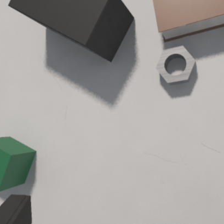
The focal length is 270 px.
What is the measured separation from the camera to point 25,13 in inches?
7.93

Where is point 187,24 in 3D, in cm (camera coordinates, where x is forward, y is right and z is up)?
(19.0, 5.5, 6.3)

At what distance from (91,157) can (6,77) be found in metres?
0.120

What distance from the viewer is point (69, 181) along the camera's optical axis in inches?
9.48

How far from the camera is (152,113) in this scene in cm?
21.6

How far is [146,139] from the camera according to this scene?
0.217m

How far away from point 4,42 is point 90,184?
166mm

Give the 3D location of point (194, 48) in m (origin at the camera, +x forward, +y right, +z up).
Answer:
(0.206, 0.065, 0.050)

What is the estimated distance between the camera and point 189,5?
0.602 feet

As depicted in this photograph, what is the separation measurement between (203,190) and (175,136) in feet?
0.150

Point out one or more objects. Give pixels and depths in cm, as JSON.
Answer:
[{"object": "nut", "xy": [171, 56], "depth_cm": 20.3}, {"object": "block", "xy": [2, 162], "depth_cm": 22.5}, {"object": "box", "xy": [77, 13], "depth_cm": 18.6}]

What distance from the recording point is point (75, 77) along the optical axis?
243mm

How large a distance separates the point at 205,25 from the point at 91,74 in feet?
0.334

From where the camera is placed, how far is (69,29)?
18.8 centimetres

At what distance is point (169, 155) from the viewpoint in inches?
8.27
